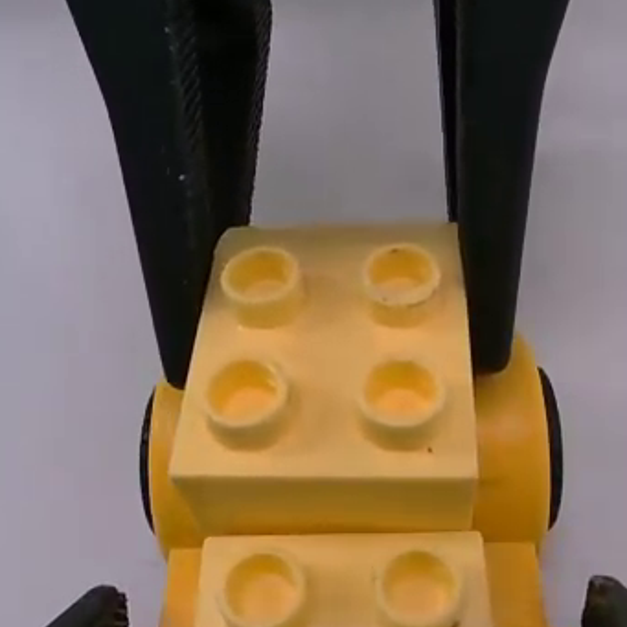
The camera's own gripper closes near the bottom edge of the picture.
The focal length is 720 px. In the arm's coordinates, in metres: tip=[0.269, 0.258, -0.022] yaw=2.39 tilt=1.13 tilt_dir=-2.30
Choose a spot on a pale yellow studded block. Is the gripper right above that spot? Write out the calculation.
Pale yellow studded block: at (326, 381)
Going straight down, the gripper lands at: (351, 626)
Offset right in the picture: about 0.000 m
Offset up in the picture: about 0.016 m
Picture right, in the arm's axes = (cos(yaw), sin(yaw)) = (cos(2.39), sin(2.39)) = (-0.731, 0.683)
Picture up, in the arm's axes = (-sin(yaw), cos(yaw)) = (-0.683, -0.731)
Move = offset right * picture right + offset up * picture up = 0.000 * (-0.731, 0.683) + 0.016 * (-0.683, -0.731) = (-0.011, -0.012) m
Goal = tip + move = (0.269, 0.258) + (-0.011, -0.012) = (0.258, 0.246) m
Length of the move = sqrt((-0.011)^2 + (-0.012)^2) = 0.016 m
Lined up (within 0.02 m)? 0.016 < 0.02, so yes
